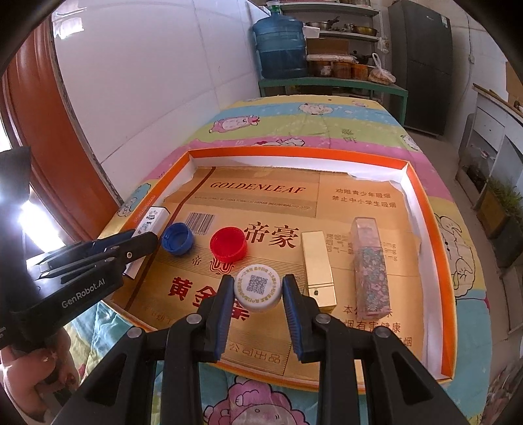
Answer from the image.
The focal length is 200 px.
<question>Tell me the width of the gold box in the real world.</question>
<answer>0.018 meters</answer>
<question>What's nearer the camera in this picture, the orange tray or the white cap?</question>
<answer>the white cap</answer>
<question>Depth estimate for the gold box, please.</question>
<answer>0.131 meters</answer>
